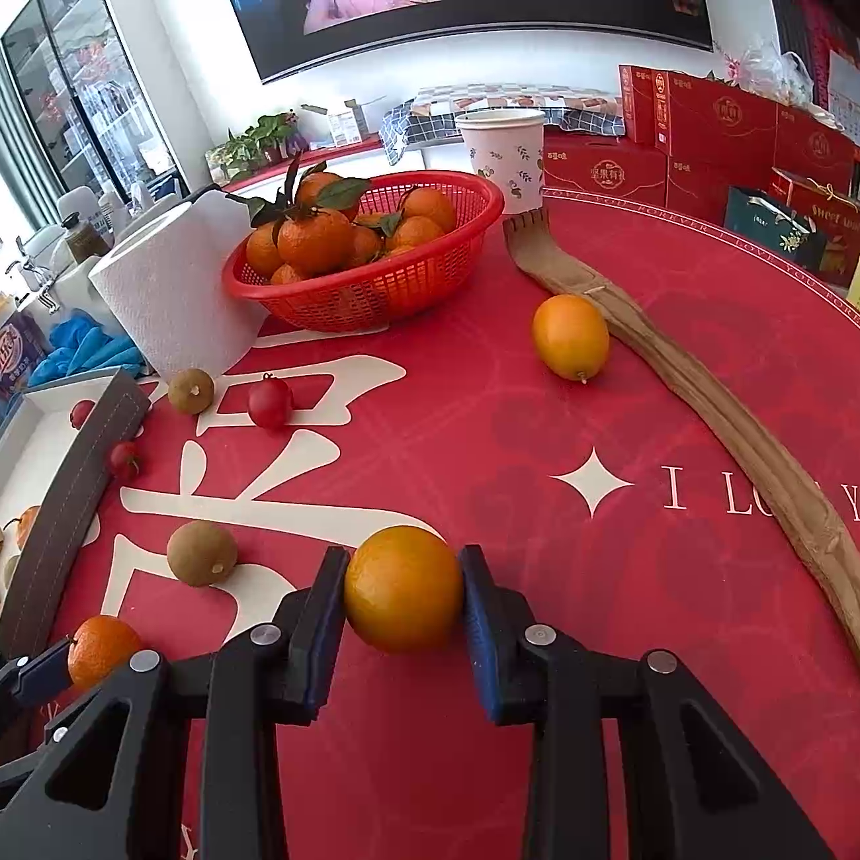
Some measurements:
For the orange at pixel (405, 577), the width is 3 cm.
